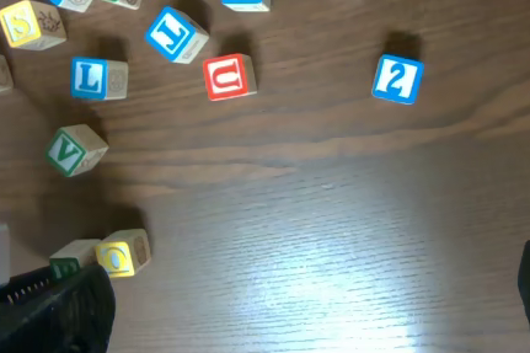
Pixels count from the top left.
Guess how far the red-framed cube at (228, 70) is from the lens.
29.1 centimetres
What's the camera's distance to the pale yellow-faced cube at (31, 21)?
30.7 centimetres
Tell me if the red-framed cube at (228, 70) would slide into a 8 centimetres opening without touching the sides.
yep
